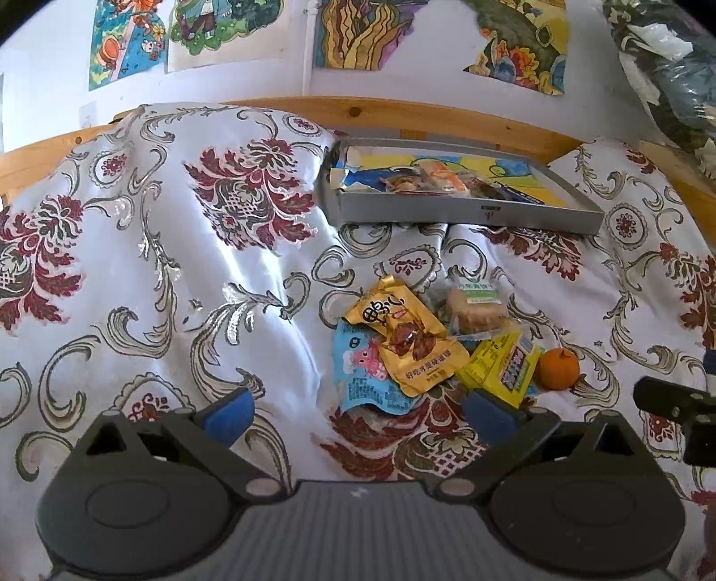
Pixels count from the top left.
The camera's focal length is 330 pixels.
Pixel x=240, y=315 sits 23 cm from the camera.
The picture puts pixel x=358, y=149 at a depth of 52 cm.
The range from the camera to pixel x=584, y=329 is 28 cm.
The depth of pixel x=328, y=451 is 17 cm.
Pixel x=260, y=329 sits 23 cm from the camera.
